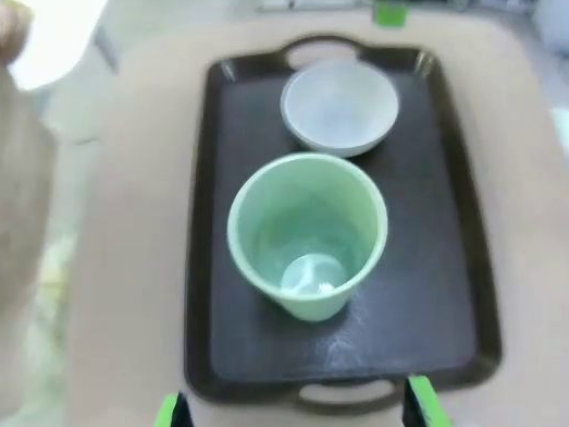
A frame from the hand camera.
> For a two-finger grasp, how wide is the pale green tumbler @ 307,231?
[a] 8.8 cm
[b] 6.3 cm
a
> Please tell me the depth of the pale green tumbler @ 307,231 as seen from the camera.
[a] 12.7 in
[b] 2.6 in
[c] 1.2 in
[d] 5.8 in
a
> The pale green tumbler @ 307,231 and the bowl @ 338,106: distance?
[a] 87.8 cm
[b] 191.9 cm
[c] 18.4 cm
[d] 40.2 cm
c
